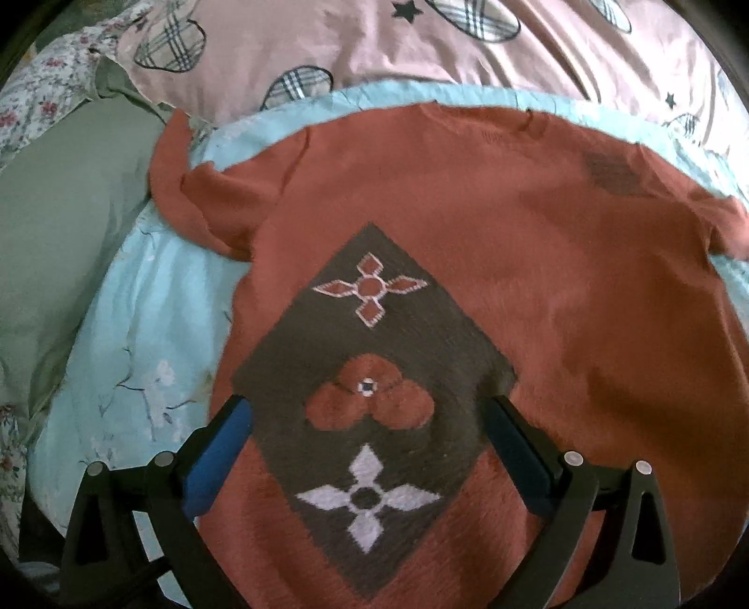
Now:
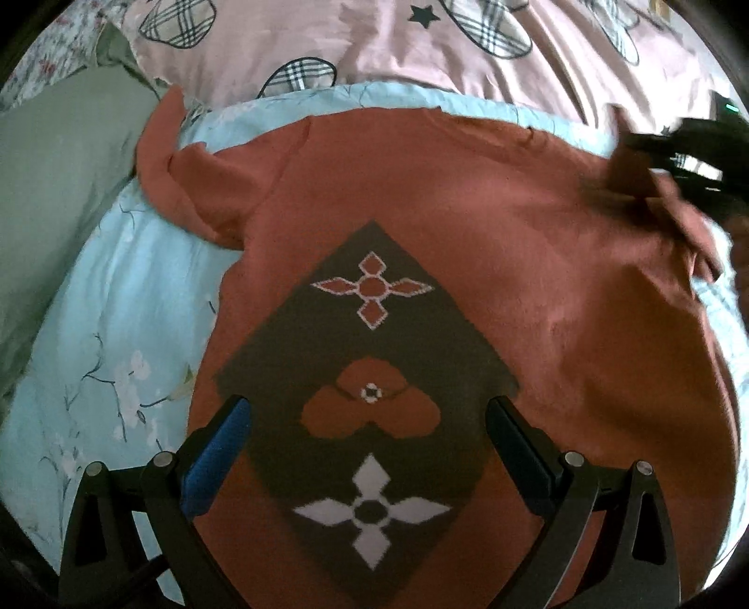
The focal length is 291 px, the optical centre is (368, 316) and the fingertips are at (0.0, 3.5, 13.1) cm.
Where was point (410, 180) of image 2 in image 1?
[407, 178]
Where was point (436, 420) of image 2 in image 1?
[430, 410]
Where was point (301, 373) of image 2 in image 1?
[304, 371]
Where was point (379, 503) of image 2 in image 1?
[373, 490]
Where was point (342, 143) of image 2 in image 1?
[341, 148]
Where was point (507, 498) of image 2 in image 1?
[500, 487]
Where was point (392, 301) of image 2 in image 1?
[388, 299]
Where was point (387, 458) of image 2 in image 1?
[381, 448]
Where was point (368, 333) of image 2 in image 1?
[366, 331]
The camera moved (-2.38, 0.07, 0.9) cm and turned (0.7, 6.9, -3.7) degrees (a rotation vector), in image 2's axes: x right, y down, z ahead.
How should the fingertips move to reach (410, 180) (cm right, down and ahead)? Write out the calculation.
Match in image 1: (407, 178)
Lens distortion: small
With the camera's turn undone = (407, 178) rotated by (-0.7, -6.9, 3.7) degrees = (380, 185)
Shift in x = 380 − 410 = -30 px
Pixels from centre = 380 − 368 = 12 px
Depth = (focal length × move right − pixels from centre × move ahead) / shift = (291 × (-2.38) − 12 × 0.9) / (-30) = (-692.58 − 10.8) / (-30) = -703.38 / (-30) = 23.4 cm
Right of the camera ≈ 3.7 cm
Down from the camera ≈ -11.8 cm
Offset = (right, down, depth) − fingertips = (3.7, -11.8, 23.4) − (0.0, 3.5, 13.1) = (3.7, -15.3, 10.3) cm
Between the fingers? no
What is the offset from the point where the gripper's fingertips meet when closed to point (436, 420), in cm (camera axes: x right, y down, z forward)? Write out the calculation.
Match in image 1: (430, 410)
Lens distortion: small
With the camera's turn undone = (430, 410) rotated by (-0.7, -6.9, 3.7) degrees = (388, 415)
Shift in x = 388 − 436 = -48 px
Pixels from centre = 388 − 368 = 20 px
Depth = (focal length × move right − pixels from centre × move ahead) / shift = (291 × (-2.38) − 20 × 0.9) / (-48) = (-692.58 − 18) / (-48) = -710.58 / (-48) = 14.8 cm
Right of the camera ≈ 3.7 cm
Down from the camera ≈ 5.6 cm
Offset = (right, down, depth) − fingertips = (3.7, 5.6, 14.8) − (0.0, 3.5, 13.1) = (3.7, 2.1, 1.7) cm
Between the fingers? no
